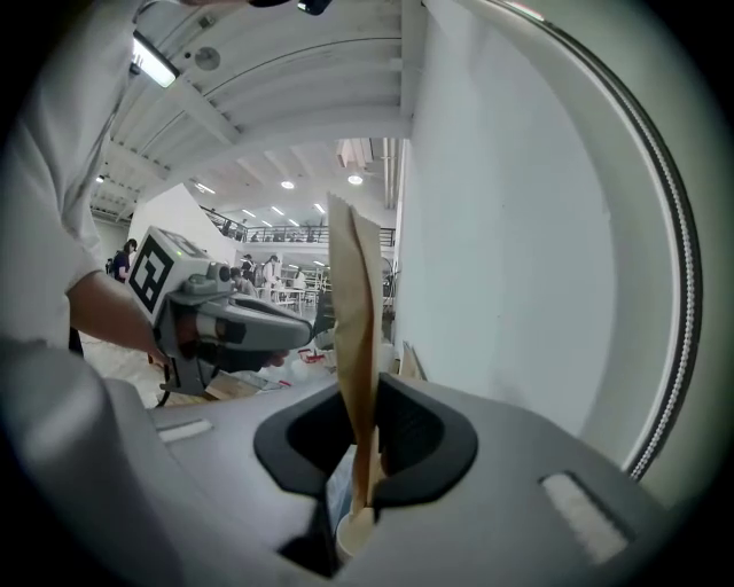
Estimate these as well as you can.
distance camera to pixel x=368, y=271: 3.3 in
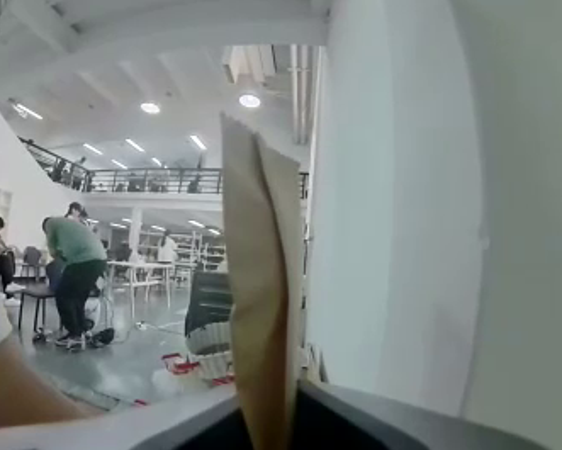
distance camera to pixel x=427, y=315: 5.1 in
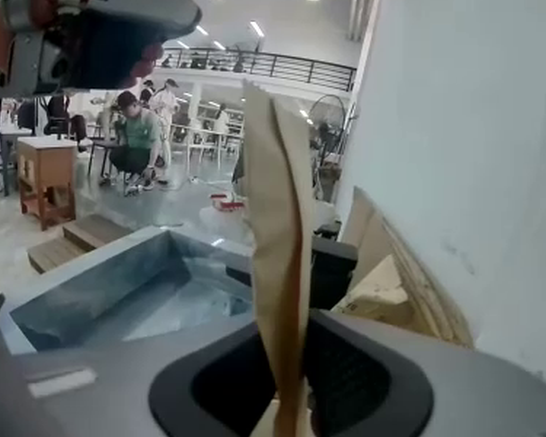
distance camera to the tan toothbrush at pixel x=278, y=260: 3.3 in
